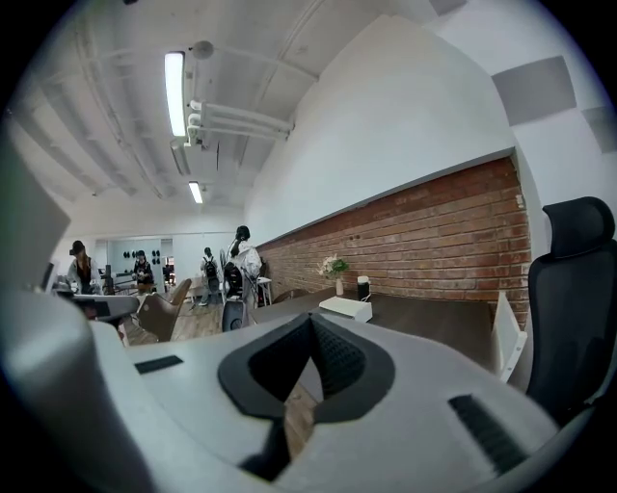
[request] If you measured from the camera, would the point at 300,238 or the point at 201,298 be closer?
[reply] point at 300,238
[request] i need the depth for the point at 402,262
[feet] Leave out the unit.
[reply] 2.7
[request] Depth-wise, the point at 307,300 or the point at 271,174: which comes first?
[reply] point at 307,300
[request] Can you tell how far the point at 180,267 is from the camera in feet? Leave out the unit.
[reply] 11.9
